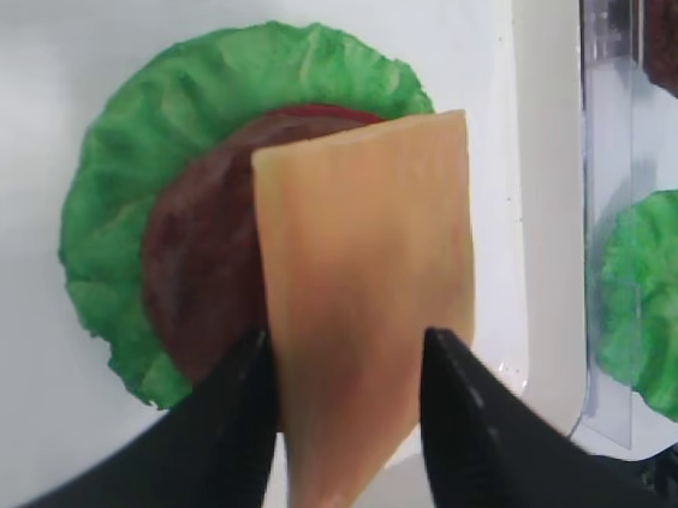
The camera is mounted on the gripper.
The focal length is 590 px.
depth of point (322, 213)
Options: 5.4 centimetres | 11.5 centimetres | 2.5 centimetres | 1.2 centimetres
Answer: 11.5 centimetres
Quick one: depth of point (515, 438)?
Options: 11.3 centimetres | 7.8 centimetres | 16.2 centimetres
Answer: 7.8 centimetres
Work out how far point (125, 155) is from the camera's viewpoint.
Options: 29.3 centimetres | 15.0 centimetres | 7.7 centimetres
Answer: 15.0 centimetres
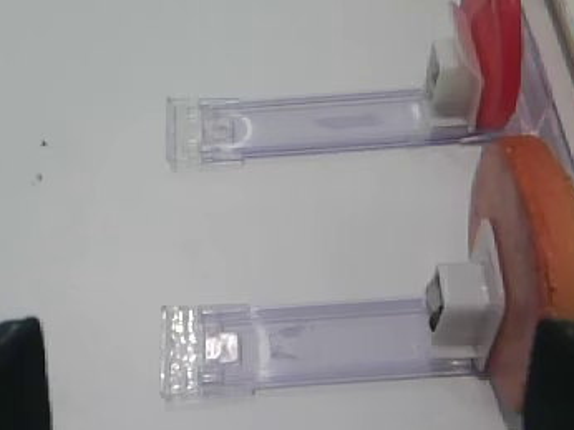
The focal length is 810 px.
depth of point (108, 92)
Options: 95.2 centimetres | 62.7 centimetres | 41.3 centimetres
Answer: 41.3 centimetres
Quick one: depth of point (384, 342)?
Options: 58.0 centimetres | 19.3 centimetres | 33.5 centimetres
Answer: 33.5 centimetres
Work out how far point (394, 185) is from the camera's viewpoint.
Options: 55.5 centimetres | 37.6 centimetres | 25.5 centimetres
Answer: 37.6 centimetres
